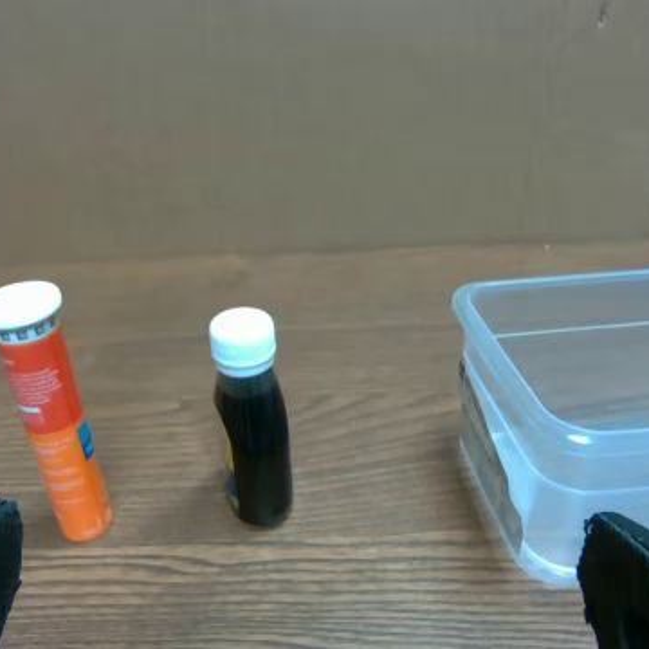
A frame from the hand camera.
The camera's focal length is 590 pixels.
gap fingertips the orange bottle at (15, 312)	18.8 centimetres
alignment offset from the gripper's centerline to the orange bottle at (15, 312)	left by 11.5 centimetres and down by 2.7 centimetres
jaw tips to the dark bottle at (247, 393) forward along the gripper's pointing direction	15.6 centimetres
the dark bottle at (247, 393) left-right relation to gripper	left
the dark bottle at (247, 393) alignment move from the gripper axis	left by 2.3 centimetres and down by 7.3 centimetres
